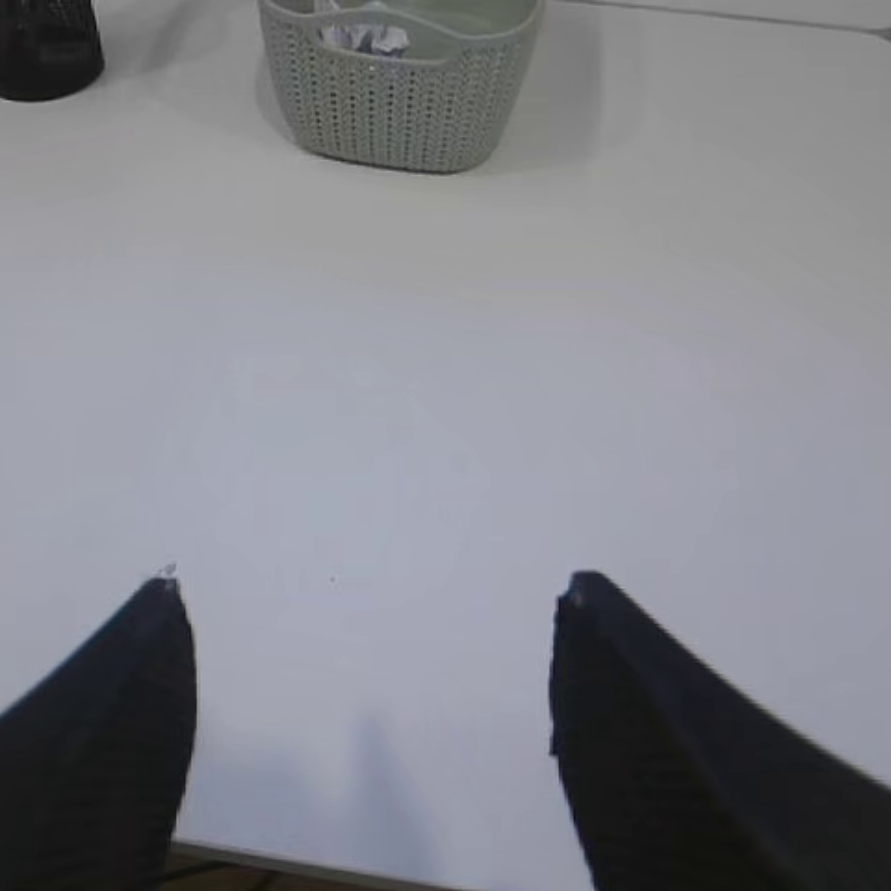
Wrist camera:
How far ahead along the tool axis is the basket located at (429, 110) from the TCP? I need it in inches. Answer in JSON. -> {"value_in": 16.3}
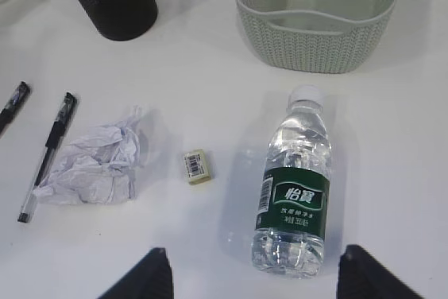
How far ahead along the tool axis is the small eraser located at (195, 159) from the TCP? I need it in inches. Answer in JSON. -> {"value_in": 10.4}
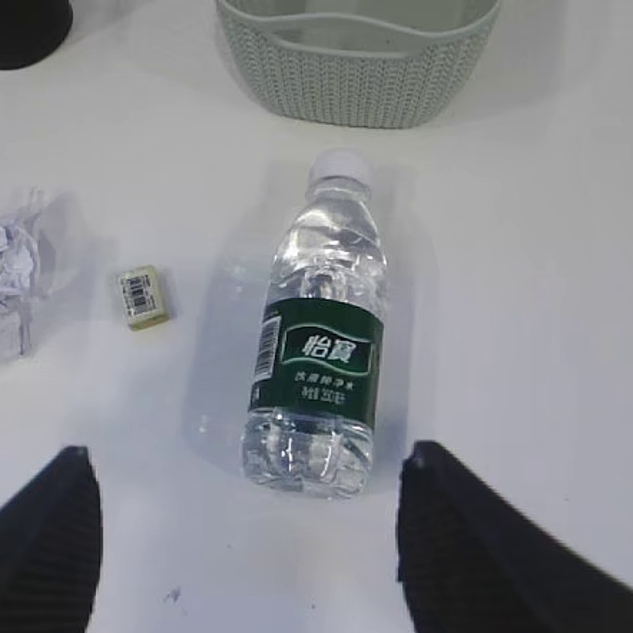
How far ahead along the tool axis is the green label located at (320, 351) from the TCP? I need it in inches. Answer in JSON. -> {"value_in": 7.1}
